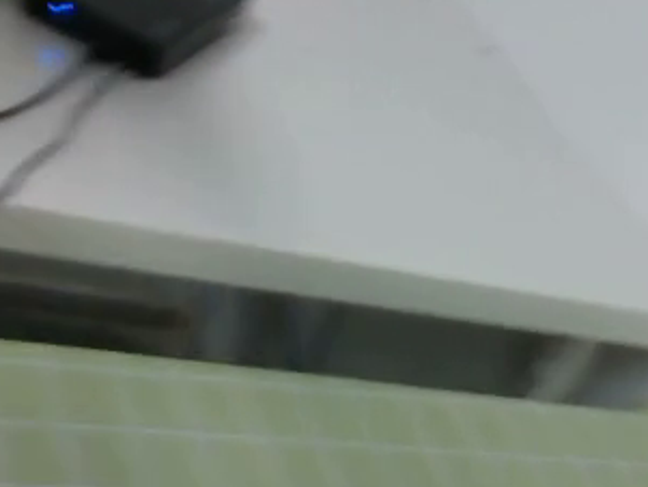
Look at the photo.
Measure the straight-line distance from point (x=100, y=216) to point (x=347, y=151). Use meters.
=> Around 0.264m.
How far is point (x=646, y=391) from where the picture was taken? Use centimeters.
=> The camera is 108.4cm from point (x=646, y=391).
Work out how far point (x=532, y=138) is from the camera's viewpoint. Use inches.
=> Roughly 46.0in from the viewpoint.
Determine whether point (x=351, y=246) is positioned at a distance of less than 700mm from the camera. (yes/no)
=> no
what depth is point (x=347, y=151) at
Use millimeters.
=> Approximately 1008mm.
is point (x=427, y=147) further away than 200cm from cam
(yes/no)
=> no
